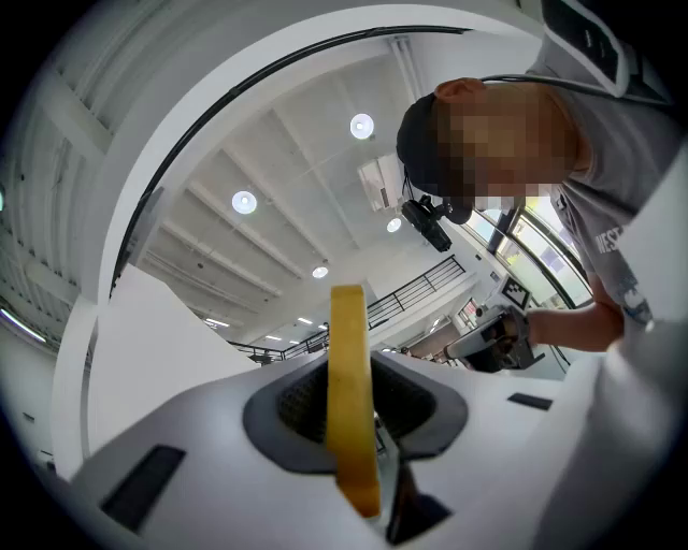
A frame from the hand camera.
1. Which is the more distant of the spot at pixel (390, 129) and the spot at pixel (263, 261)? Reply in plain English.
Between the spot at pixel (263, 261) and the spot at pixel (390, 129), the one that lies farther from the camera is the spot at pixel (263, 261).
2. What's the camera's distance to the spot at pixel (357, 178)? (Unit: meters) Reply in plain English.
From the lens, the spot at pixel (357, 178) is about 4.64 meters away.
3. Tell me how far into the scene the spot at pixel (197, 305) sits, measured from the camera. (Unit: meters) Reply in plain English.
The spot at pixel (197, 305) is at a depth of 5.79 meters.
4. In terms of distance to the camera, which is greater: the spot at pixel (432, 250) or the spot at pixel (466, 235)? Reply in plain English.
Comparing how far the spot at pixel (432, 250) and the spot at pixel (466, 235) are from the camera, the farther is the spot at pixel (432, 250).
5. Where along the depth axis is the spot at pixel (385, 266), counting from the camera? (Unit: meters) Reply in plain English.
Seen from the camera, the spot at pixel (385, 266) lies at a depth of 6.49 meters.
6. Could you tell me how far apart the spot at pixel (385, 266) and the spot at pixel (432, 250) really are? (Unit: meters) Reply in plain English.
From the spot at pixel (385, 266) to the spot at pixel (432, 250) it is 2.01 meters.
